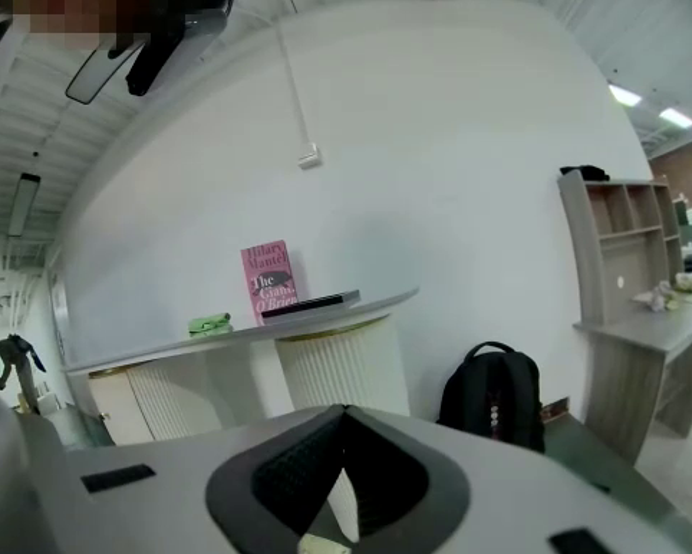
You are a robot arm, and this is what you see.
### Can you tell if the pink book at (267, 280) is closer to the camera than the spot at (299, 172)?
Yes.

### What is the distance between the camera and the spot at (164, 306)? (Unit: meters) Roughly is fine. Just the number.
0.97

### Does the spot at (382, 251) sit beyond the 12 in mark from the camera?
Yes.

